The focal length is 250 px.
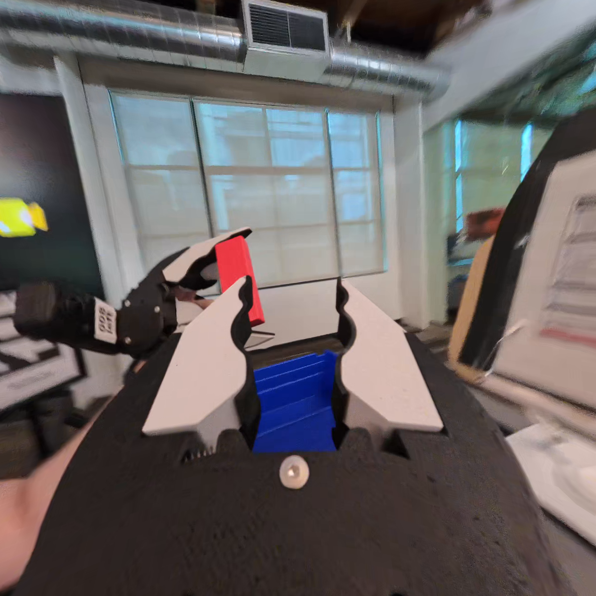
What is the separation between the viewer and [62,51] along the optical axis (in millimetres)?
1948

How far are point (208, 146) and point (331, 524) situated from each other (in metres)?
3.249

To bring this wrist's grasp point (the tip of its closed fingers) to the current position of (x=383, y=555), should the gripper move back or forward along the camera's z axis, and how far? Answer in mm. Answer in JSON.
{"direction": "back", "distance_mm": 113}

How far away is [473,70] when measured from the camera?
2.415 m

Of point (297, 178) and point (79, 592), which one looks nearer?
point (79, 592)

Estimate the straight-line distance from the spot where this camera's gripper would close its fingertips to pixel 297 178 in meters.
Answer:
3.203

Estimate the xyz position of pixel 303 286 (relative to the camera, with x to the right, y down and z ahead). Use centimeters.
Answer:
(6.4, -14.5, 311.2)

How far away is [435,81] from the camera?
8.470 ft

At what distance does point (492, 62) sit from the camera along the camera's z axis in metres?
2.250

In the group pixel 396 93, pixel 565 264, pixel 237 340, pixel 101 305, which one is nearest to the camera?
pixel 237 340

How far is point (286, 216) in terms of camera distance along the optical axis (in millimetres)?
3023

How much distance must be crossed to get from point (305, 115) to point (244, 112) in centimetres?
72.7

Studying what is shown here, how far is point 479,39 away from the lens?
7.626 feet

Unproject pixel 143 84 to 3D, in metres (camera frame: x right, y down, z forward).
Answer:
(-1.470, -2.024, 2.375)

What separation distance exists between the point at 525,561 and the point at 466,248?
391.4 cm

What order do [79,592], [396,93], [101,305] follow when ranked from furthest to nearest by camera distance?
[396,93] > [101,305] > [79,592]

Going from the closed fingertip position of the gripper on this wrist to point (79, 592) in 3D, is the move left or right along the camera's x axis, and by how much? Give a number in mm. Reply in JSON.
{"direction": "left", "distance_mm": 31}

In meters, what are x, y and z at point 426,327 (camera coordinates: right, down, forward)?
(1.700, 0.391, 3.295)

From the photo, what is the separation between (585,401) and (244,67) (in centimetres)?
278.0

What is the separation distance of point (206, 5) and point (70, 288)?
2.996m

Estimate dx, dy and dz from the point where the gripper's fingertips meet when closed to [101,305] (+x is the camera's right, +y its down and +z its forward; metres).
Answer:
(-0.184, 0.020, 0.082)

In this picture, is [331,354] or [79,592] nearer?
[79,592]

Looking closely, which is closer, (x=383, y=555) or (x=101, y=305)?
(x=383, y=555)

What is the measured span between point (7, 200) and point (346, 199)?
3007 millimetres

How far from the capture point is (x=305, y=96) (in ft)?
9.366

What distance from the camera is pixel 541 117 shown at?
4.001 meters

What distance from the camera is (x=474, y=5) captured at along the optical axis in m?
2.099
